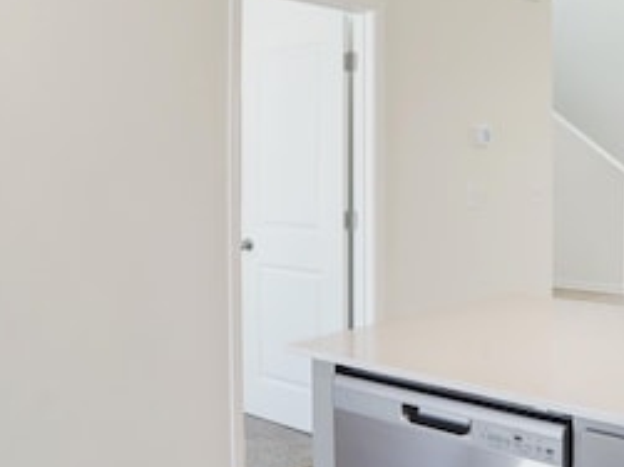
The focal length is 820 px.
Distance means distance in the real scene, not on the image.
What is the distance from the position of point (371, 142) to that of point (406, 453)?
6.51 ft

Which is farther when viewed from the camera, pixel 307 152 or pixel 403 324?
pixel 307 152

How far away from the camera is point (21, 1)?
2.48 metres

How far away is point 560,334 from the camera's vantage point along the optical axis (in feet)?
6.70

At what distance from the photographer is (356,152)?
11.8ft

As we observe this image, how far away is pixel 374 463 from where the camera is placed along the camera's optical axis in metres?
1.84

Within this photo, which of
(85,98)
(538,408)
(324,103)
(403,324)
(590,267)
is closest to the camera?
(538,408)

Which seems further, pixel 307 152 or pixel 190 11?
pixel 307 152

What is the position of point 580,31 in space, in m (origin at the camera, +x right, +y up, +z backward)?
(3.06, 2.31, -9.01)

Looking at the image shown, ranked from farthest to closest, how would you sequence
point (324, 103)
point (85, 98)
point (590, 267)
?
point (590, 267), point (324, 103), point (85, 98)

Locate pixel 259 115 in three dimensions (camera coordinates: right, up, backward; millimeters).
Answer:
(-247, 588, -4084)

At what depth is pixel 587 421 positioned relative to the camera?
148 centimetres

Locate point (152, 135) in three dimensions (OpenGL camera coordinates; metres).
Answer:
(-0.52, 0.33, -2.81)

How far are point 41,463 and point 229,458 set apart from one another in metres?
0.73

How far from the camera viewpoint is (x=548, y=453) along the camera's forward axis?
152cm

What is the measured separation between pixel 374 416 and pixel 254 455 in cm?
196

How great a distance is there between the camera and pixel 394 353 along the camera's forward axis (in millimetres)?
1867

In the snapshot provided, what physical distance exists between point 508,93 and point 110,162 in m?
2.34

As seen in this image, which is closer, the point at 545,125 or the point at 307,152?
the point at 307,152

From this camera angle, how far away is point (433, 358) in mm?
1809

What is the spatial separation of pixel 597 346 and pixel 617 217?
20.6 ft

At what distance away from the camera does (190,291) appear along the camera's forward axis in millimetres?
2959

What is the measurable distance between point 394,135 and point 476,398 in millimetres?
2140
